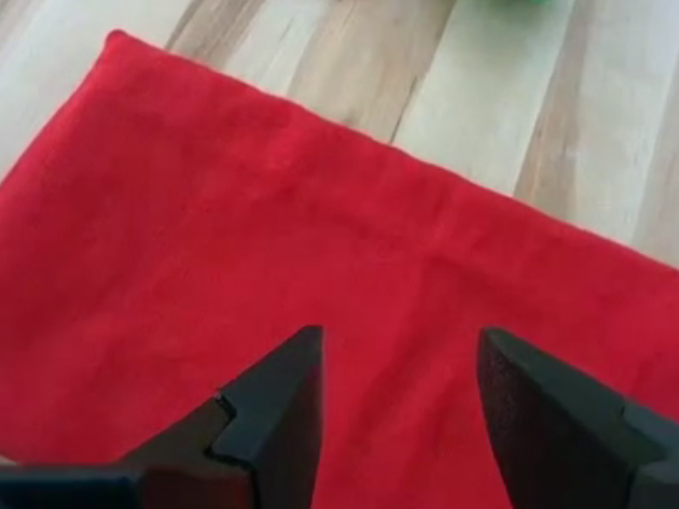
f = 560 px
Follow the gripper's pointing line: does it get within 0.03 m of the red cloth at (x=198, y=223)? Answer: no
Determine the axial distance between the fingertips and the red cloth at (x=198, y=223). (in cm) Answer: 8 cm
